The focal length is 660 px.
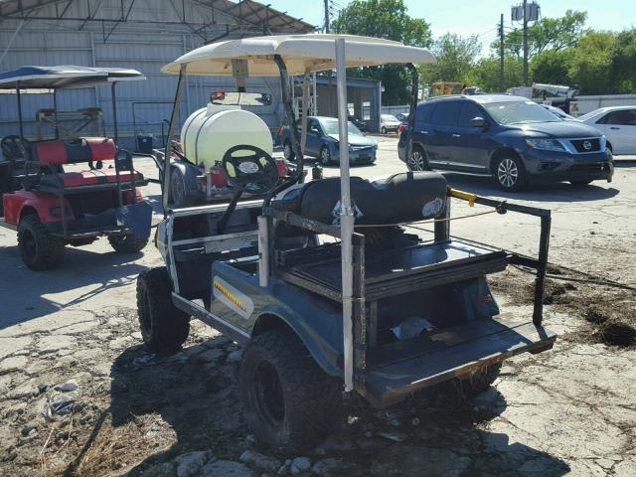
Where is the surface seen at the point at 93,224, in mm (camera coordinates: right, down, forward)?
(-2789, -179, 8180)

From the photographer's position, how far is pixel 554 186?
12.8 meters

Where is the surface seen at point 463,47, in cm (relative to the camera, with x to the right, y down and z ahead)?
(1634, -2147, 7375)

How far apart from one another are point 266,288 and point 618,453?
6.92ft

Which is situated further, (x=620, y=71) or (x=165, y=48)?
(x=620, y=71)

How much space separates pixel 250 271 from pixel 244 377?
80 centimetres

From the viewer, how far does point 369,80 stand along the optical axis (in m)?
37.2

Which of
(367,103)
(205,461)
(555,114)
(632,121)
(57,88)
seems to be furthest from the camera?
(367,103)

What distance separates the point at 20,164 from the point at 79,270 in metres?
2.19

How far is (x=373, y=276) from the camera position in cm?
338

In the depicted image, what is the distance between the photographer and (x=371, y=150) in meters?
18.4

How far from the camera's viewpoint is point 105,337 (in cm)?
557

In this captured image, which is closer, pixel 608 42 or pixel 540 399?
pixel 540 399

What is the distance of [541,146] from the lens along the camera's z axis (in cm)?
1192

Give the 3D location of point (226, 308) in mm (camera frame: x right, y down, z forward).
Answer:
(-598, 456, 4277)

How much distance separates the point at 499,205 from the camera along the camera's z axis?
13.2 feet

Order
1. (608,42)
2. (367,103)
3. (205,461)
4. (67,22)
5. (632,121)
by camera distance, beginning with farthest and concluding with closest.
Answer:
(608,42) → (367,103) → (67,22) → (632,121) → (205,461)

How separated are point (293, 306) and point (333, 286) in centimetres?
37

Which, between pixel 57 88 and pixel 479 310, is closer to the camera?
pixel 479 310

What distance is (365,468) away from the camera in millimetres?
3426

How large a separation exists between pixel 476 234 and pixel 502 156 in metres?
4.09

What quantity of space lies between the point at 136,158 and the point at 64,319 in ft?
62.8

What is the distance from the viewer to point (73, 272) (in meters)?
7.89
